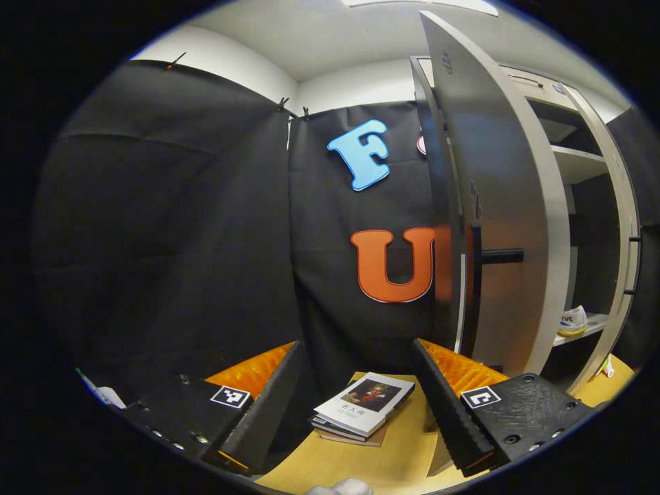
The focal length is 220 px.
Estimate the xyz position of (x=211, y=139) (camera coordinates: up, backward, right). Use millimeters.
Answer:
(411, -591, -426)

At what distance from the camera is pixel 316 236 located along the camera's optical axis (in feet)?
2.879

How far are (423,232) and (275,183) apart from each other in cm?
60.9

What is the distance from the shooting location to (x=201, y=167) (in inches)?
22.95

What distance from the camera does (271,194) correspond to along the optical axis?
31.81 inches

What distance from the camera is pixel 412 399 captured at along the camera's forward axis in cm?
50.1

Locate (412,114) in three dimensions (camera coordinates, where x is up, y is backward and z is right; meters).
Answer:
(0.680, -0.761, 0.336)

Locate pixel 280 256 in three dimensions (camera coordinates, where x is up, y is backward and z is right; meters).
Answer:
(-0.037, -0.831, -0.190)

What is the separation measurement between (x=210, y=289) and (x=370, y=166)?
2.579 ft

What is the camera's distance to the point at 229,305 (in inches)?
25.77

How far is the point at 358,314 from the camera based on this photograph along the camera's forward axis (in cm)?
83.7

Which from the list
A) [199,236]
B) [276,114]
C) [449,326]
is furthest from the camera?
[276,114]

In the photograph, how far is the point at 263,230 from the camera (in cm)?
77.7

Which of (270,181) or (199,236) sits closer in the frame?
(199,236)

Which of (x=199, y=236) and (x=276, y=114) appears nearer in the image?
(x=199, y=236)

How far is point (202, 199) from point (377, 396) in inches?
33.25

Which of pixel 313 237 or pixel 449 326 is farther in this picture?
pixel 313 237

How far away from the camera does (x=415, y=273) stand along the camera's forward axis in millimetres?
762

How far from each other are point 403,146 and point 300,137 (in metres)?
0.472

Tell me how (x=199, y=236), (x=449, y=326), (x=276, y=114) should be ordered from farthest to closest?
(x=276, y=114), (x=199, y=236), (x=449, y=326)

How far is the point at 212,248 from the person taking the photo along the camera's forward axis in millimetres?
627

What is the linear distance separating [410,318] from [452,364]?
74.1 centimetres

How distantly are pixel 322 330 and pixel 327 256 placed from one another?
37.2cm
